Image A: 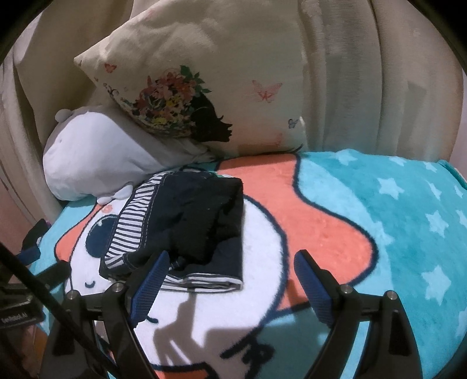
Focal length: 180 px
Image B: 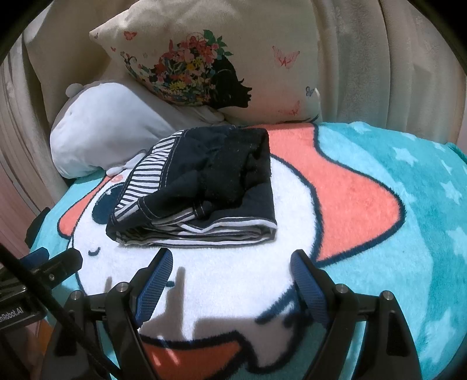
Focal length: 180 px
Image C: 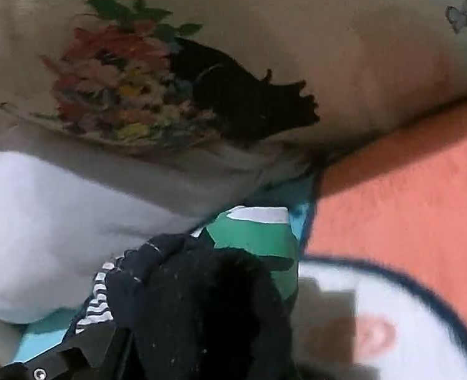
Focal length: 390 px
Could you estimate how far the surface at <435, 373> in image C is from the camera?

12.3 centimetres

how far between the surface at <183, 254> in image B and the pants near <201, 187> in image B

6.0 centimetres

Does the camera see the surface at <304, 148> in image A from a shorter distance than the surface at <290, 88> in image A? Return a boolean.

False

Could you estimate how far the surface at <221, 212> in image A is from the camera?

16.4 centimetres

